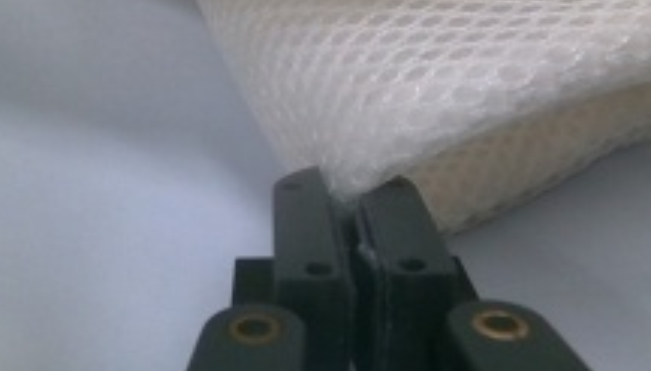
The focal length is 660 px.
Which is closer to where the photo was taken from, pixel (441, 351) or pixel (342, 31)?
Pixel (441, 351)
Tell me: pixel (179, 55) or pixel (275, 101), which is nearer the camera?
Pixel (275, 101)
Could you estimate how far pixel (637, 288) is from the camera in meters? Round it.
0.12 m
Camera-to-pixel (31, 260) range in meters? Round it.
0.12 m
